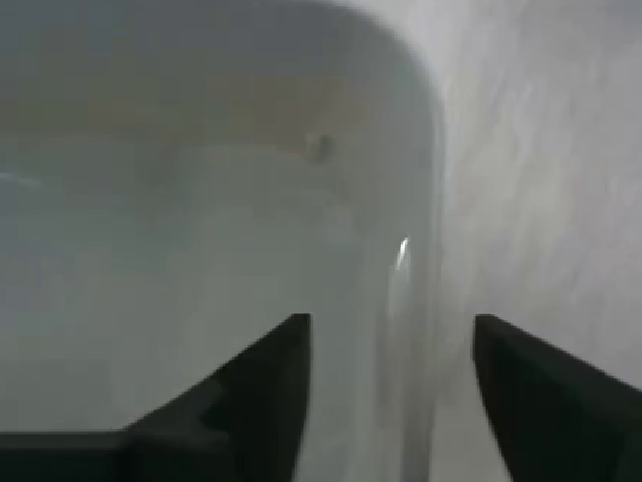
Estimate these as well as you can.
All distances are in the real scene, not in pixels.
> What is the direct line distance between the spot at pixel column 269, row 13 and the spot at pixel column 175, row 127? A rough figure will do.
50 millimetres
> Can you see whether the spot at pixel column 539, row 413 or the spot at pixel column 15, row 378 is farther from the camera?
the spot at pixel column 15, row 378
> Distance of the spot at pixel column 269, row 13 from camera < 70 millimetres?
no
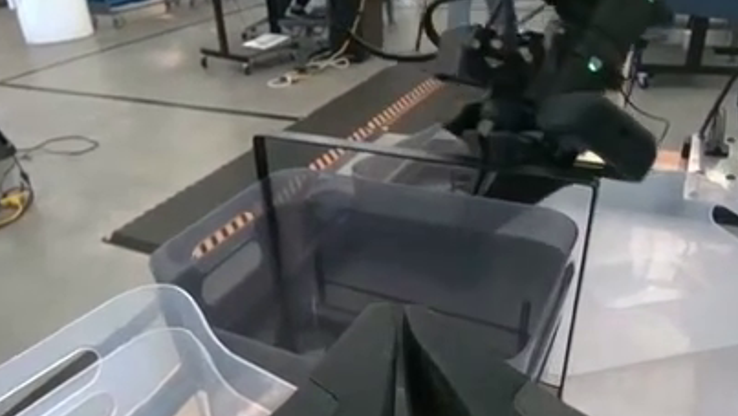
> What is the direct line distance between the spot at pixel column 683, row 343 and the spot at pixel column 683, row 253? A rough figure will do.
129 millimetres
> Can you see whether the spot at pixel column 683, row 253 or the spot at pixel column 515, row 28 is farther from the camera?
the spot at pixel column 683, row 253
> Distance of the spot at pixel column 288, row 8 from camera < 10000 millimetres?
yes
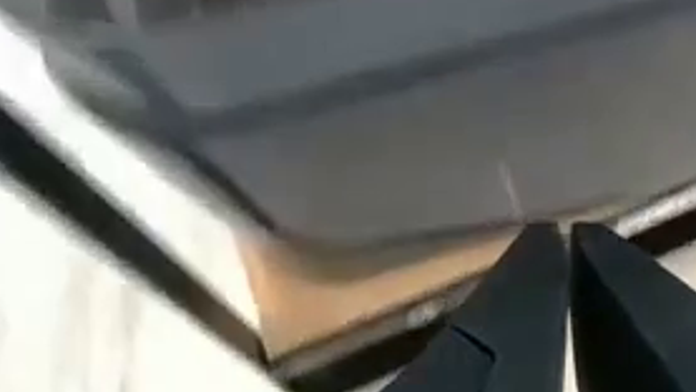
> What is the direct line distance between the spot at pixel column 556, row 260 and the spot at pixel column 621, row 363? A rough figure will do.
16 millimetres
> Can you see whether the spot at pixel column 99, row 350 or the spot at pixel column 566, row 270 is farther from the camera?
the spot at pixel column 99, row 350
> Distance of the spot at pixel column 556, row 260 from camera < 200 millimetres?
yes
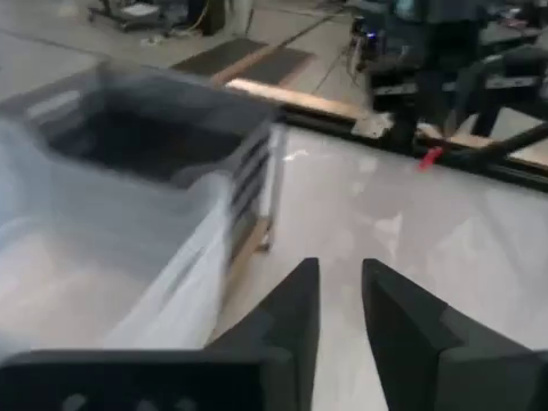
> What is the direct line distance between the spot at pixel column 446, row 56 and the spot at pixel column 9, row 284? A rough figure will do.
476 millimetres
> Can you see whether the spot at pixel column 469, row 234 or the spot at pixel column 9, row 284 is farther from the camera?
the spot at pixel column 469, row 234
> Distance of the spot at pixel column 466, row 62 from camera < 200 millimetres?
no
